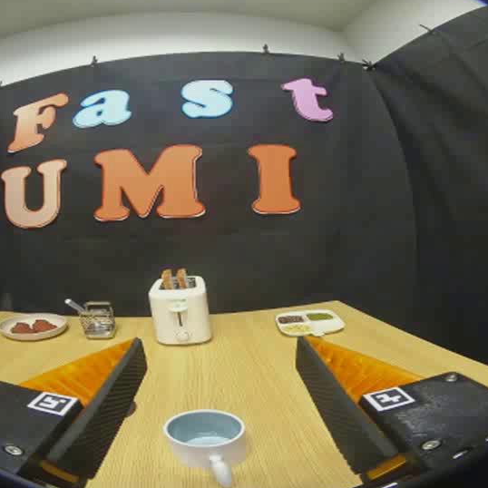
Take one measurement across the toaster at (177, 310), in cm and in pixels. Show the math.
Actual size ≈ 11.9 cm
Endpoints: (152, 314), (207, 307)
Size in the image = sqrt((207 - 152)^2 + (314 - 307)^2) = 55 px
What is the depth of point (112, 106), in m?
0.85
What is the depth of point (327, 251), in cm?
88.2
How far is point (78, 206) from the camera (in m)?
0.84
